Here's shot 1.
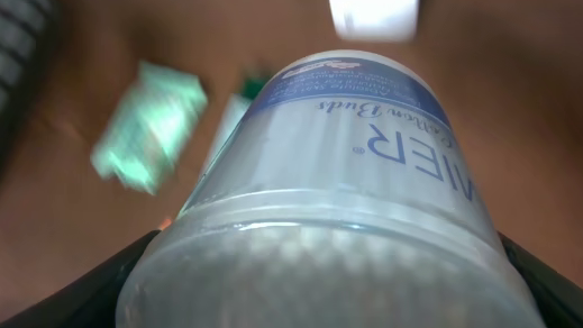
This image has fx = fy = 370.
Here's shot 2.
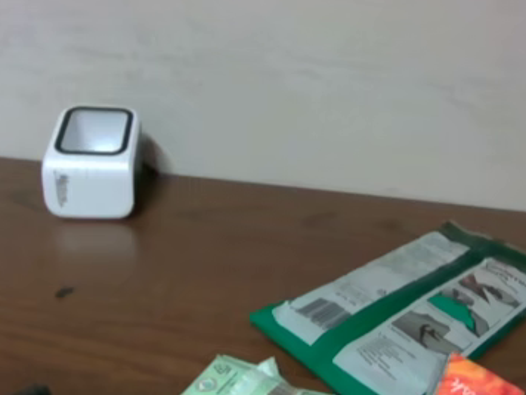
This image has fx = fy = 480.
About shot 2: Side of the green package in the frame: right.
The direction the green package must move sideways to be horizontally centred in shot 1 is right.
